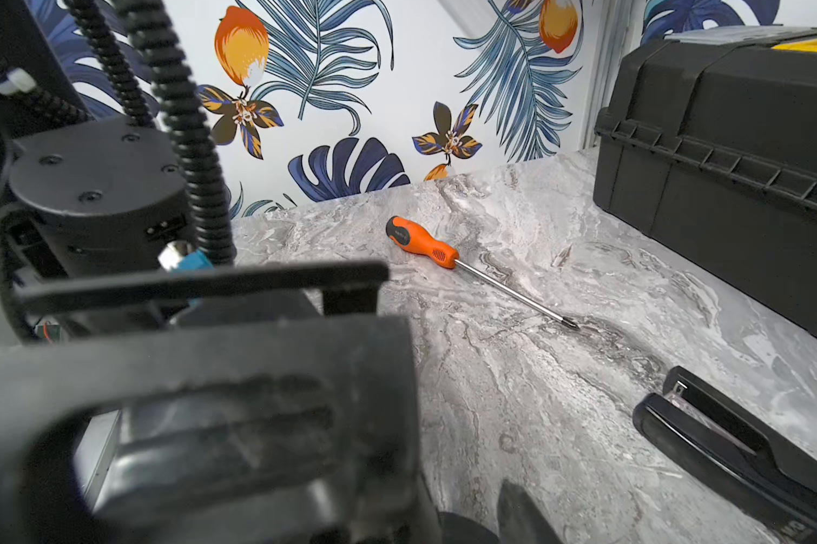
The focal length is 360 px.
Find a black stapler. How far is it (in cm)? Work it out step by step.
Position in the image: (709, 435)
Endpoints: (723, 496), (771, 429)
Size in pixels = sqrt((771 - 723)**2 + (496 - 429)**2) = 82 px
Real size ~ 4.8 cm
Depth = focal length * real size / size in pixels = 360 * 4.8 / 82 = 21.1 cm
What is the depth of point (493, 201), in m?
0.55
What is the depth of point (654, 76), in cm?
38.2
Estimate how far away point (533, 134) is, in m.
0.73
